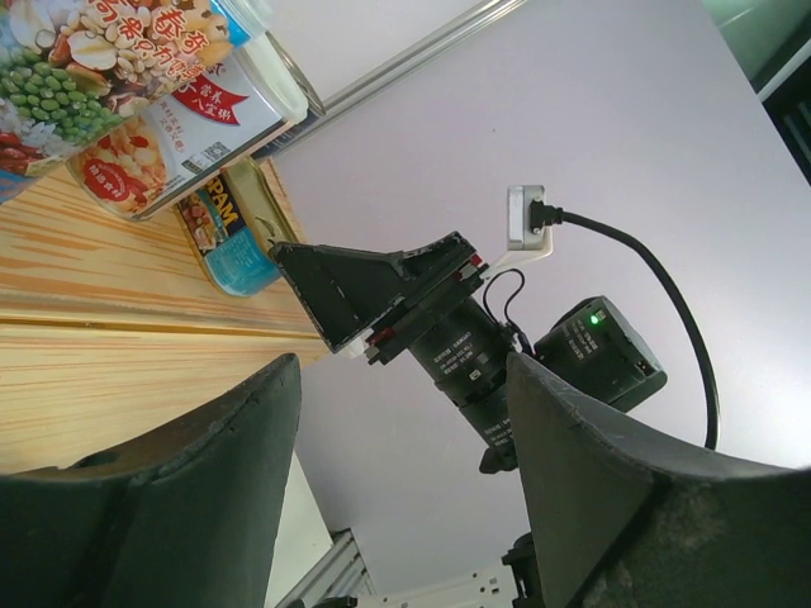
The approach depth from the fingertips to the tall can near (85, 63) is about 3 inches.
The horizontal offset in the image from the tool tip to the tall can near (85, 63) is 4 inches to the left.
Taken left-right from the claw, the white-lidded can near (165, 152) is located 5 inches to the left.
